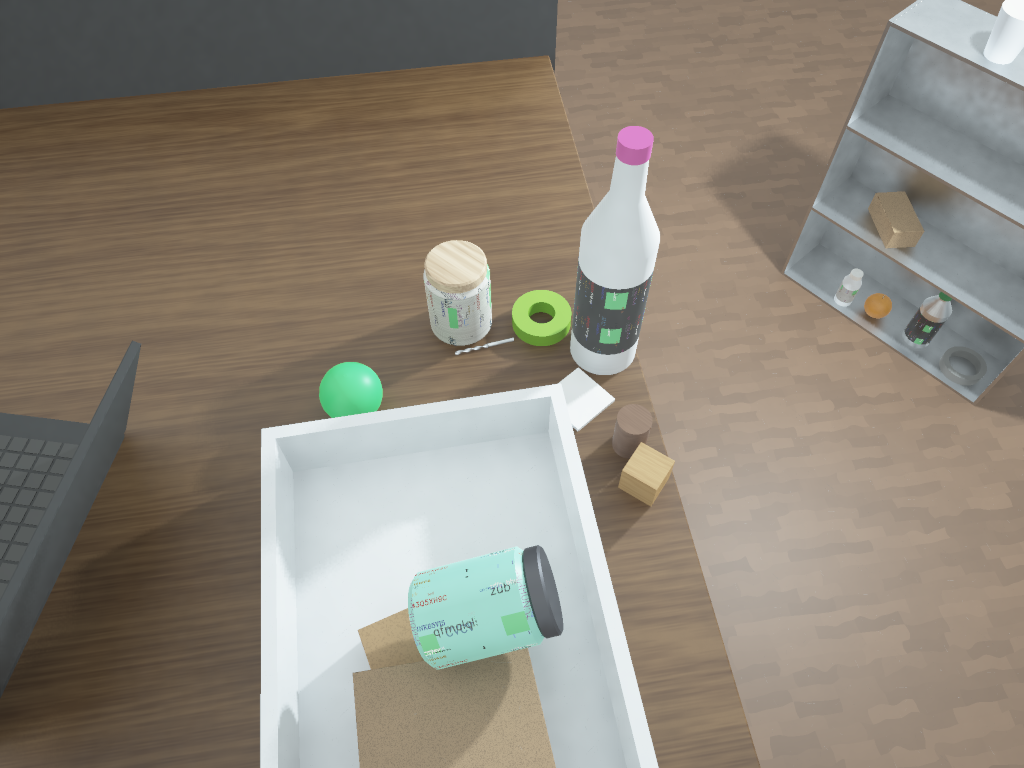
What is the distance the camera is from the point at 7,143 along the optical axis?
1.105m

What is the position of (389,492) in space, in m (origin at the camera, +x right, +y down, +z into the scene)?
(-0.126, 0.112, 0.798)

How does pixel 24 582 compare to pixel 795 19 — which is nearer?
pixel 24 582

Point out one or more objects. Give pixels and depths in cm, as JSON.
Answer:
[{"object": "cube", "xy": [646, 474], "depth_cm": 76.7}, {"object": "cylinder", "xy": [631, 429], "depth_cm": 78.0}]

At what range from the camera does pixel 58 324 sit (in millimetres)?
925

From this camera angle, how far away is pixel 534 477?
0.806m

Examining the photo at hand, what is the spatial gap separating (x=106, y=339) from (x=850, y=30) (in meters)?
2.762

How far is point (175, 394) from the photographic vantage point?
2.851 ft

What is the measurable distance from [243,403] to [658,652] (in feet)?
1.679

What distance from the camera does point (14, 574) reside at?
565 millimetres

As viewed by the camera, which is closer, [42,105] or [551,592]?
[551,592]

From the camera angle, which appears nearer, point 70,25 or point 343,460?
point 343,460

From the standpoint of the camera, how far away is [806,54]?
2.669 m

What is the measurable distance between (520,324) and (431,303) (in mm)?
109

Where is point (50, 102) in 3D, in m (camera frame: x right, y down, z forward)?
(-0.688, -0.419, 1.151)

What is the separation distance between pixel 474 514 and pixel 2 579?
1.492ft

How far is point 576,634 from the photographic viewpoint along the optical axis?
2.353 feet

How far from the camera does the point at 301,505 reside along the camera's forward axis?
0.790m
